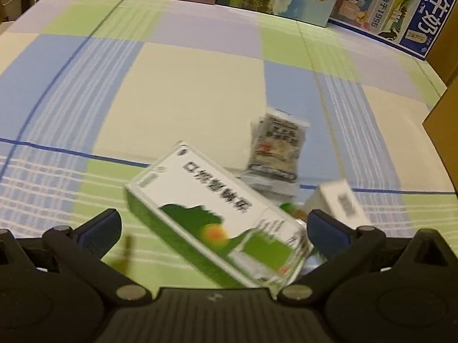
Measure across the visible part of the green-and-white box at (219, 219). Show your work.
Physical size: about 6.2 cm
Endpoints: (189, 263), (245, 183)
Size in the image = sqrt((245 - 189)^2 + (263 - 183)^2) = 98 px
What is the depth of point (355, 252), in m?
0.078
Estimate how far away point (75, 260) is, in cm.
7.2
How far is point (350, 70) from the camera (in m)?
0.375
